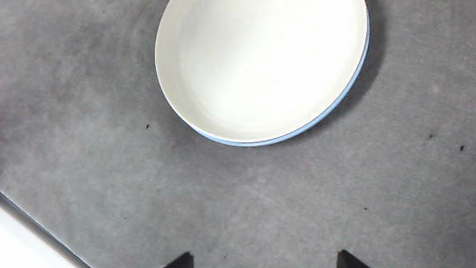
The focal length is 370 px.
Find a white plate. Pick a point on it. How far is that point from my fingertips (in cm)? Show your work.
Where the fingertips would meet: at (266, 263), depth ≈ 12.3 cm
White plate: at (259, 56), depth ≈ 36.7 cm
Ahead = object depth - fingertip depth = 36.7 - 12.3 = 24.4 cm
Right of the fingertips ≈ -0.5 cm
Down from the fingertips ≈ -14.7 cm
Distance = √(ahead² + right² + down²) = √(24.4² + (-0.5)² + (-14.7)²) = 28.5 cm
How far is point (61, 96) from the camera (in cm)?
44.8
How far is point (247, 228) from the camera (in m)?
0.332
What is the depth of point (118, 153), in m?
0.399
